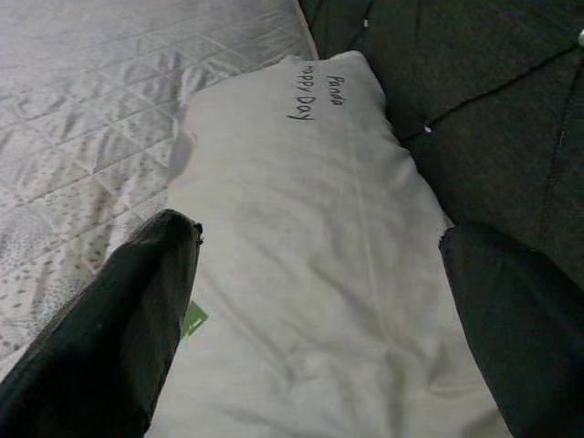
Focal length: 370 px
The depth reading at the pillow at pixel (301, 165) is 38.4 cm.
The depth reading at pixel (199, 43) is 92.7 cm.
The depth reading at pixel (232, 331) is 30.0 cm.
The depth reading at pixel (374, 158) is 40.6 cm.
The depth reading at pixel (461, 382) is 25.7 cm.
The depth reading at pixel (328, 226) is 33.5 cm.
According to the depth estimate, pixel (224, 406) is 27.9 cm from the camera.
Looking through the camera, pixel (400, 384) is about 26.2 cm away.
